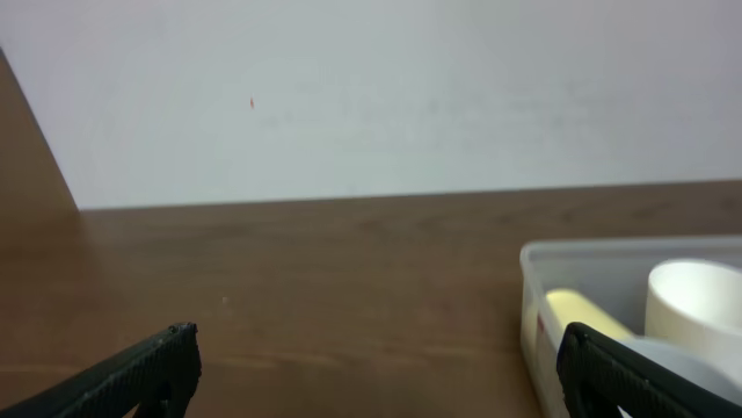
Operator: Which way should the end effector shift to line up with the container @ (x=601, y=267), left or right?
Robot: right
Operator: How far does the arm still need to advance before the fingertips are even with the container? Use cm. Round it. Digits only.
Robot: 18
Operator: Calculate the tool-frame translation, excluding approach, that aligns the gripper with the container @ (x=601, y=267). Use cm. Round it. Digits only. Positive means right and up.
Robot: [18, -10]
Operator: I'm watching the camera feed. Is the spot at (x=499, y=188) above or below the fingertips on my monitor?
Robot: above
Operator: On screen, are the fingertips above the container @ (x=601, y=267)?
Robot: no
